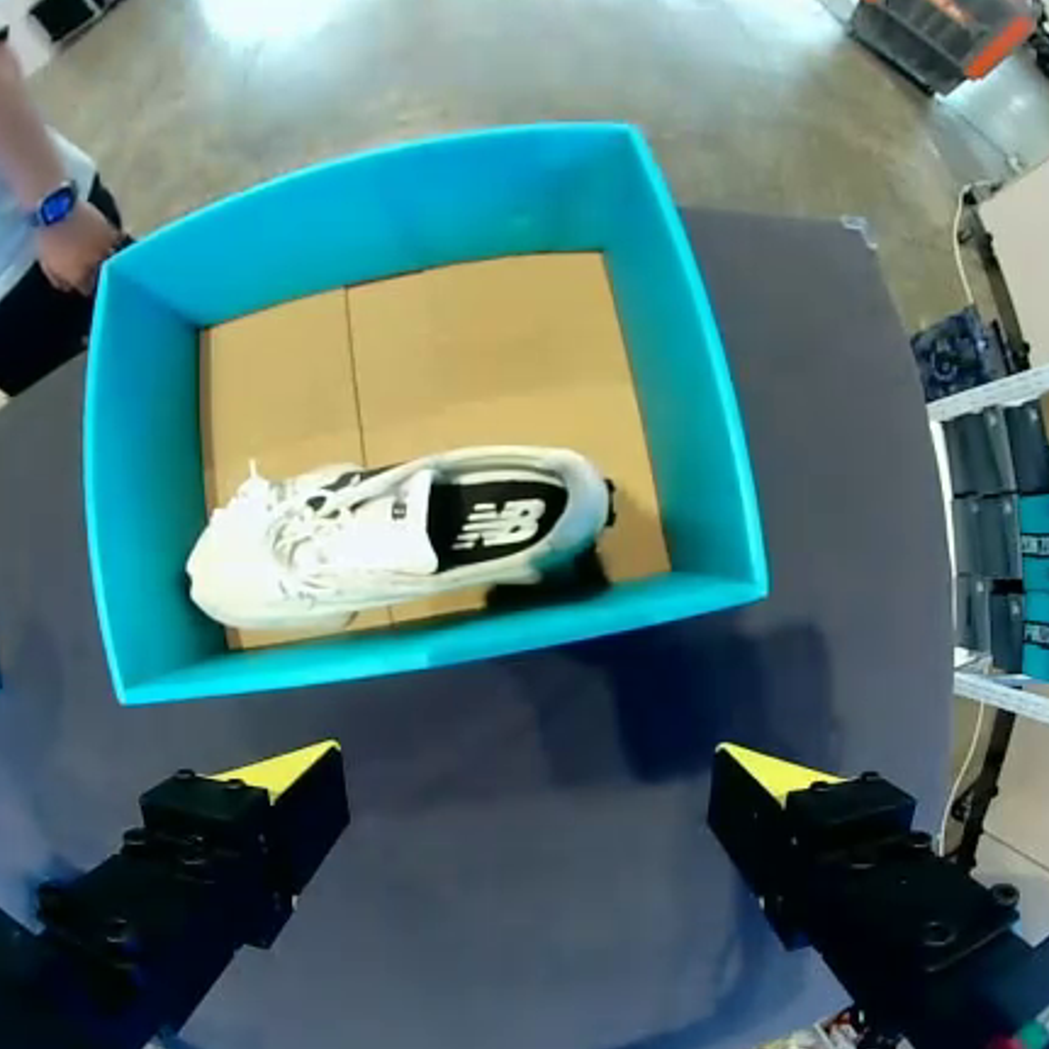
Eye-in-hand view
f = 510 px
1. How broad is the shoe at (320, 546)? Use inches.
Around 2.8 in.
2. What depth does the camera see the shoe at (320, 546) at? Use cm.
Around 27.1 cm.
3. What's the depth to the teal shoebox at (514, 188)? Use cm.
Around 27.6 cm.
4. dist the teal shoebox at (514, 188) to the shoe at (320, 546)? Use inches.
Around 10.5 in.
